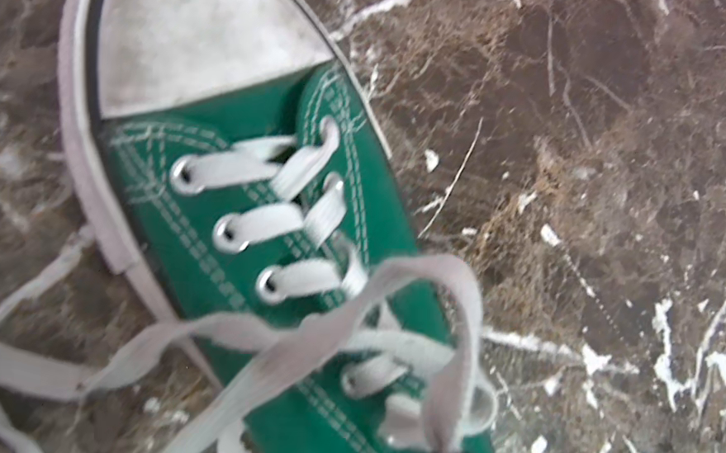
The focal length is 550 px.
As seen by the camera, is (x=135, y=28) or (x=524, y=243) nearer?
(x=135, y=28)

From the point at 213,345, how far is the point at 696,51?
34.3 cm

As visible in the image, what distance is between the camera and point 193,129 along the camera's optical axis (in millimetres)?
155

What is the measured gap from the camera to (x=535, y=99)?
26.5 centimetres

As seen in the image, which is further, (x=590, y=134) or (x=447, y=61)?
(x=590, y=134)

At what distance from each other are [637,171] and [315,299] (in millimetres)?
210

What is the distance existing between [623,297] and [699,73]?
0.168 meters

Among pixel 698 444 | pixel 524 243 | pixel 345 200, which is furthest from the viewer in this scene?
pixel 698 444

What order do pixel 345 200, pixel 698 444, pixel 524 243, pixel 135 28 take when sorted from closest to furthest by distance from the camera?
pixel 135 28 → pixel 345 200 → pixel 524 243 → pixel 698 444

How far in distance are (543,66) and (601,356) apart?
13.7cm

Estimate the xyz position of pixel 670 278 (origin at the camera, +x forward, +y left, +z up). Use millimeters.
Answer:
(282, -165, -26)

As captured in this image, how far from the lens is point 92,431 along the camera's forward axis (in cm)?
17.4

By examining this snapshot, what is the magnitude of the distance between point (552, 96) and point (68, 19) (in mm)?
208

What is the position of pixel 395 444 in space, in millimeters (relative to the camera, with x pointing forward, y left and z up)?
(158, -10, -55)

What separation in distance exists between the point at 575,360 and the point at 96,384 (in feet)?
0.605

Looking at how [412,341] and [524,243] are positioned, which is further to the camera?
[524,243]

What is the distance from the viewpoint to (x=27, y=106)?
0.593 ft

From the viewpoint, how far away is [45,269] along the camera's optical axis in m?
0.176

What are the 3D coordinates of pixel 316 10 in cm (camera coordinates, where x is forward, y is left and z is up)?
(22.5, 1.8, 8.3)

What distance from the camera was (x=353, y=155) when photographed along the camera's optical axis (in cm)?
18.5

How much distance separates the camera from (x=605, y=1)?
0.995ft

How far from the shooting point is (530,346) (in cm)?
23.7

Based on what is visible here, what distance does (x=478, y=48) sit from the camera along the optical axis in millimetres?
256
